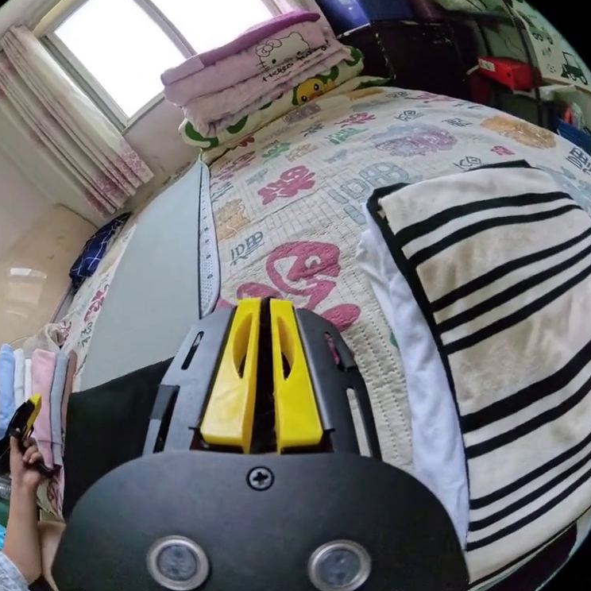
farther of the spot at 263,218 and the spot at 121,276:
spot at 121,276
closer: the spot at 87,222 or the spot at 445,388:
spot at 445,388
distance from camera to the spot at 405,353 (inches):
8.8
the spot at 236,139 camera distance (inches):
43.4
depth reading for the spot at 60,334 (inches):
31.5
the spot at 445,388 to the spot at 263,218 straight line (inches):
19.3
